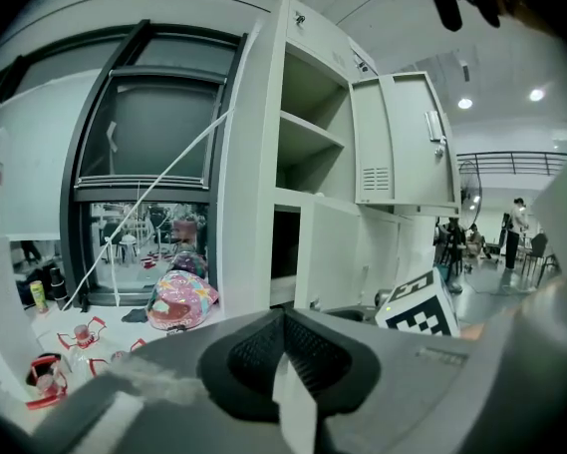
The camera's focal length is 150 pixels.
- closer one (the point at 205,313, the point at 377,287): the point at 377,287
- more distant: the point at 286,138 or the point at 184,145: the point at 184,145
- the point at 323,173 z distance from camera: 51.1 cm
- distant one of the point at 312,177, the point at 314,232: the point at 312,177
